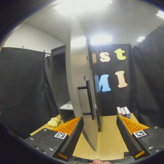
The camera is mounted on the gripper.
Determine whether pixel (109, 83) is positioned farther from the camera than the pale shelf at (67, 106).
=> yep
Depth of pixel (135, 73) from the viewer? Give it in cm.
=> 85.3 cm
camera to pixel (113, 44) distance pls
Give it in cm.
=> 101.0 cm
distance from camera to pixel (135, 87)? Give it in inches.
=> 33.3 in
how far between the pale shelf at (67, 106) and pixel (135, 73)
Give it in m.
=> 1.009 m
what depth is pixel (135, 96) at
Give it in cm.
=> 83.3 cm
